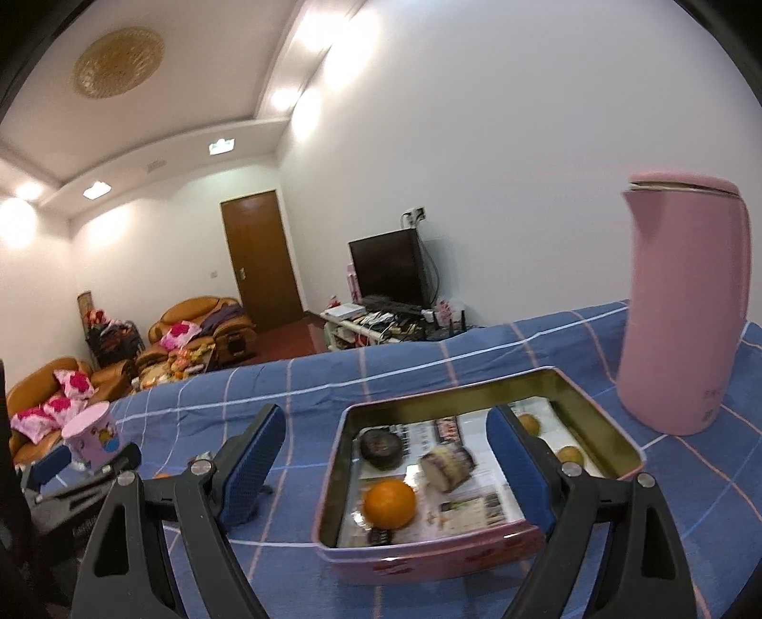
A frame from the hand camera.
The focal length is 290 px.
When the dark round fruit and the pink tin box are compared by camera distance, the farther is the dark round fruit.
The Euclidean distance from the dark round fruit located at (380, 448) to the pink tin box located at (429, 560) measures twelve centimetres.
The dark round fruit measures four centimetres across.
